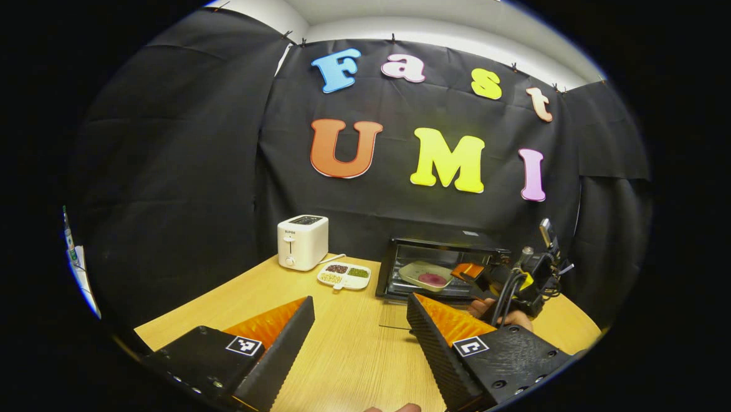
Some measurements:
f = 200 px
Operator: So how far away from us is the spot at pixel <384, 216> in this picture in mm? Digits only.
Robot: 838
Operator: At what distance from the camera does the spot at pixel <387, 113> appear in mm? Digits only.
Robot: 824
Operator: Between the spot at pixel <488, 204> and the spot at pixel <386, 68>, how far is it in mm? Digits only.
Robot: 913
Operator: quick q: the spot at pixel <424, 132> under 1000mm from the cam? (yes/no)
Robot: yes
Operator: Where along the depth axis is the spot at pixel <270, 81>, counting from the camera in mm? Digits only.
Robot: 711
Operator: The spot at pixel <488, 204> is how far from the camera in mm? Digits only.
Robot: 780
